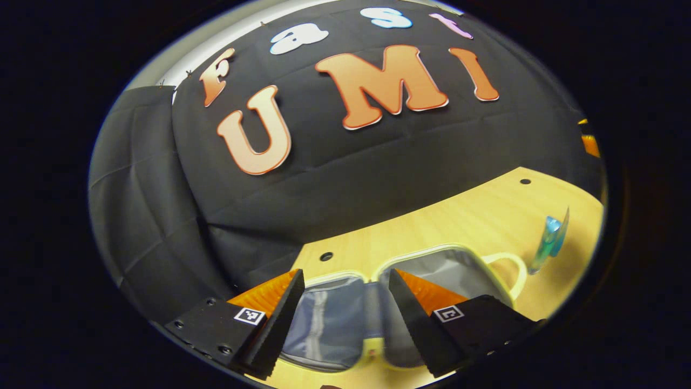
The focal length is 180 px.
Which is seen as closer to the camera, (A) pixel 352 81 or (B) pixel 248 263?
(A) pixel 352 81

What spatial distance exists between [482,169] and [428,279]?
56.6 cm

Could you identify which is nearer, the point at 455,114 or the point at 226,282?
the point at 455,114

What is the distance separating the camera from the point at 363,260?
521mm

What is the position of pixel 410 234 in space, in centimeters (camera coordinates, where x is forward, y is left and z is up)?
(56.2, -22.4, -14.5)

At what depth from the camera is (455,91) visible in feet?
1.392

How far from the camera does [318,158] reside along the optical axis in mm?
554

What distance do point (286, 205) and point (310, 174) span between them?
0.171 m

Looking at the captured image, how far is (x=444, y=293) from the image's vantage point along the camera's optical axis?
0.087 m

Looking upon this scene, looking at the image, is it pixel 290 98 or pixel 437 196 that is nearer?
pixel 290 98

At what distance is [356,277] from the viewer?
1.221ft

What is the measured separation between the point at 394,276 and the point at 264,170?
0.580 m

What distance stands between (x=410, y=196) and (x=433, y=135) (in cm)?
27.0

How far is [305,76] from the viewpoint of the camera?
421 millimetres

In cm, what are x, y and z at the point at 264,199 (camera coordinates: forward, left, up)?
(62.6, 32.1, -0.7)

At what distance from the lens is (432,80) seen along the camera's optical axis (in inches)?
16.13

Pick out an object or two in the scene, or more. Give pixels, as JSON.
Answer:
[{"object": "pale yellow suitcase", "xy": [507, 259]}, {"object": "blue bottle", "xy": [546, 243]}, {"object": "blue tube", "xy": [561, 226]}]

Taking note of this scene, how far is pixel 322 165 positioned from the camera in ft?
1.855
